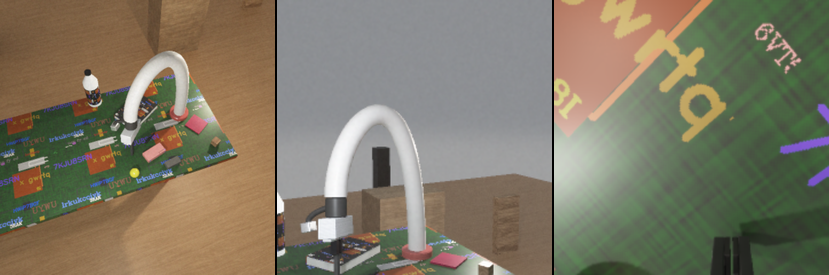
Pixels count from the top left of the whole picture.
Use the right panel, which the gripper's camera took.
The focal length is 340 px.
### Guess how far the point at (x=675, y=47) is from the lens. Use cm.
14.1 cm

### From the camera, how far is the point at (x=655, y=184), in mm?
159 mm

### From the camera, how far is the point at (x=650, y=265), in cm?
17.1 cm

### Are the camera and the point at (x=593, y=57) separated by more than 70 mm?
Yes

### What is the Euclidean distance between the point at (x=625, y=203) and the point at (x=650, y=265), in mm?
35 mm

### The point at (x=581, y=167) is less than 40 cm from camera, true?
Yes

